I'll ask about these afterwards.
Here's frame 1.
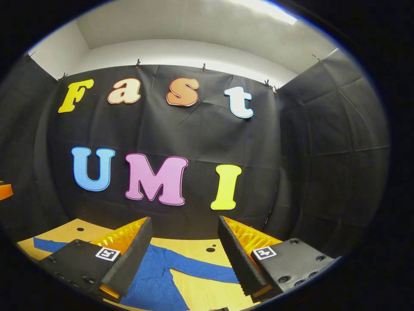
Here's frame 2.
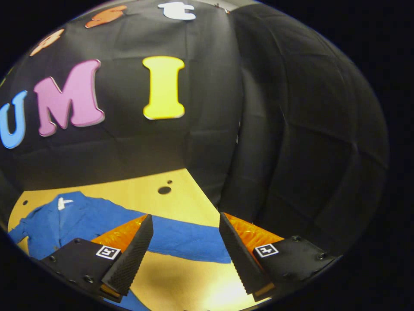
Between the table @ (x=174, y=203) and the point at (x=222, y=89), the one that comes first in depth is the table @ (x=174, y=203).
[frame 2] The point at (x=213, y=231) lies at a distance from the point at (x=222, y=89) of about 63.5 centimeters.
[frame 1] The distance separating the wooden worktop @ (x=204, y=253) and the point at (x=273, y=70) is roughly 211.4 centimeters.
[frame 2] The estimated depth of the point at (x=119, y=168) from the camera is 52.8 centimeters.
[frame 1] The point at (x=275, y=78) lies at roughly 122.1 centimeters from the camera.
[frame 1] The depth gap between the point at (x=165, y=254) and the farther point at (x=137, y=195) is 15.5 centimeters.
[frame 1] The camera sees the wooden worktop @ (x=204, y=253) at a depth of 62.7 centimeters.
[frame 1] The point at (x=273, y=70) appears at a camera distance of 126.7 centimeters.
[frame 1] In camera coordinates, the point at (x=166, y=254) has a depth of 55.6 centimeters.
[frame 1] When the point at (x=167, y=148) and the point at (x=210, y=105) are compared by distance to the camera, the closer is the point at (x=167, y=148).
